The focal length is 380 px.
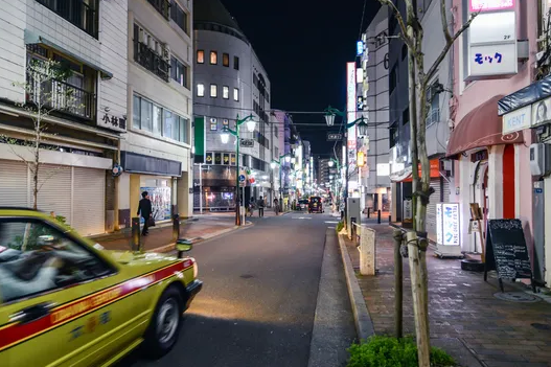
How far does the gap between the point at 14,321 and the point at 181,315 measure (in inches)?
99.3

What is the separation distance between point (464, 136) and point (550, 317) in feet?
15.8

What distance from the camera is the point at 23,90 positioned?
36.3 ft

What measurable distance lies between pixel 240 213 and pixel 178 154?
538cm

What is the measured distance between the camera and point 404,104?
22090 mm

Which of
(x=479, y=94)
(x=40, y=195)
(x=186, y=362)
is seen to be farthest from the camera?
(x=40, y=195)

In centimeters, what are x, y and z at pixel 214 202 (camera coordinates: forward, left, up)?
(4065, 657, -204)

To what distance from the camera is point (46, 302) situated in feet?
8.75

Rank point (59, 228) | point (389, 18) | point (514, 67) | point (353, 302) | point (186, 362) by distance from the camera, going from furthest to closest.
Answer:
point (389, 18)
point (514, 67)
point (353, 302)
point (186, 362)
point (59, 228)

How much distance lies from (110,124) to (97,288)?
13542 millimetres

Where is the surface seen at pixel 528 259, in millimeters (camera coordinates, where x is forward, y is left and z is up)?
(6816, -4492, -1358)

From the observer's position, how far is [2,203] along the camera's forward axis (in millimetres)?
10792

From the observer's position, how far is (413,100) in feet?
12.4

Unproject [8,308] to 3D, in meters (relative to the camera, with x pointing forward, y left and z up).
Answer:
(2.40, 1.73, -0.81)

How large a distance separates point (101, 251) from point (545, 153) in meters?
6.99

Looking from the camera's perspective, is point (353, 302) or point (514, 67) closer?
point (353, 302)

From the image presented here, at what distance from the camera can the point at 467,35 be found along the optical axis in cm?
792

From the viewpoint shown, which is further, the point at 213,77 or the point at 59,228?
the point at 213,77

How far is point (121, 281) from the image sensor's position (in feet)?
11.7

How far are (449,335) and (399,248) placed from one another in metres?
1.69

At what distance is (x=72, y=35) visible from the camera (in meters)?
13.1

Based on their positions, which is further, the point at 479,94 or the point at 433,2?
the point at 433,2

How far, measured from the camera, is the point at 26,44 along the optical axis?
11.3 metres
